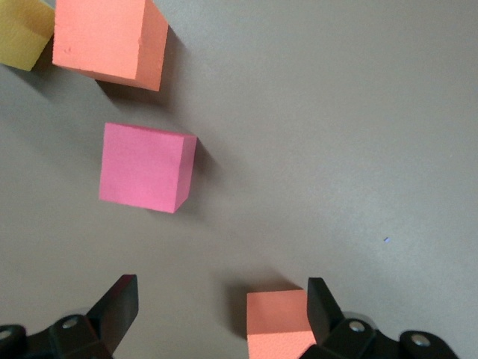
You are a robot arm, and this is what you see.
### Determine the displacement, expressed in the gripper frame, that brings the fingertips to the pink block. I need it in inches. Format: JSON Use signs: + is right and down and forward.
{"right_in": -2.4, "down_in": -2.7, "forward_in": 2.3}

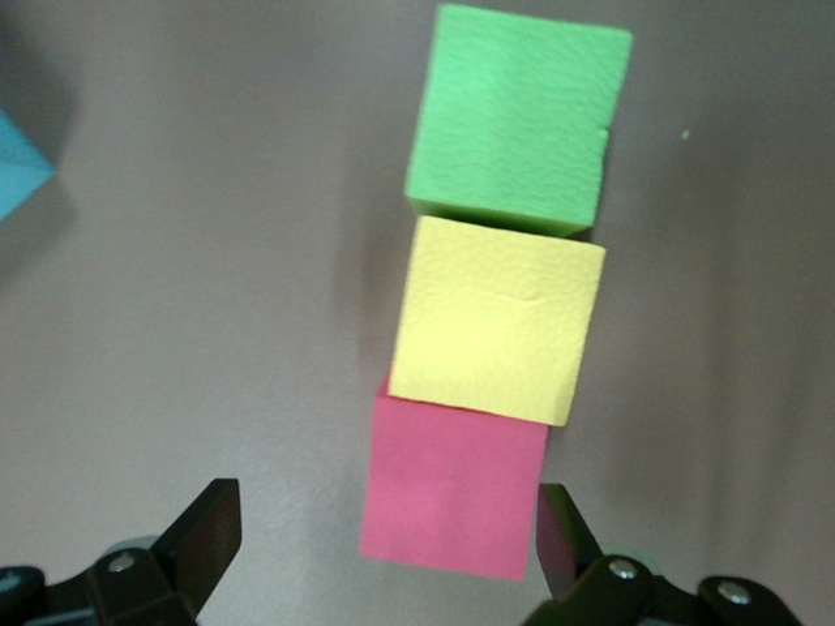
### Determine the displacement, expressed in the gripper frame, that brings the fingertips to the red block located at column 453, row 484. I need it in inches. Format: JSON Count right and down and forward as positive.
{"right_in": 0.8, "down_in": -0.2, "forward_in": 0.3}

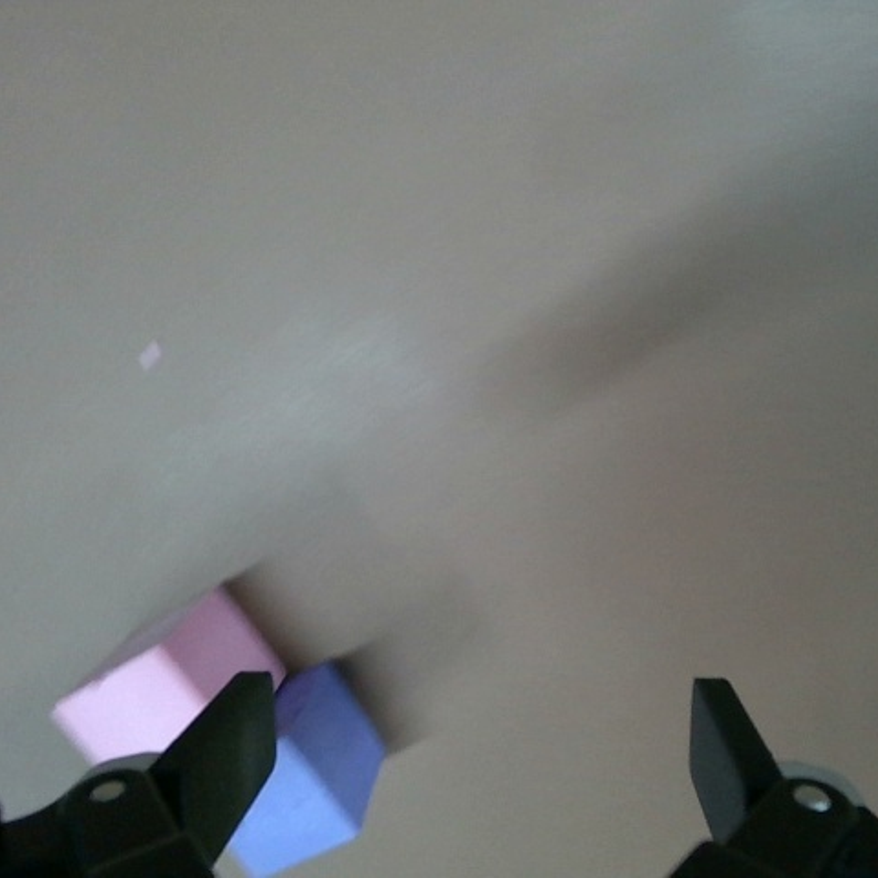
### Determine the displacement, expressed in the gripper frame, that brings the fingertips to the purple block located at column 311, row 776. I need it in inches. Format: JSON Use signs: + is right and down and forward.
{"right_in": -3.4, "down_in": 3.8, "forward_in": 5.6}

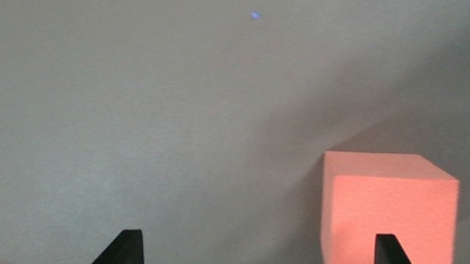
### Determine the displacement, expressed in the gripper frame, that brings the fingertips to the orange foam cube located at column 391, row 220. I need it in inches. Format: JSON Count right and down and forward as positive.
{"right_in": 2.4, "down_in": -0.2, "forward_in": 1.0}

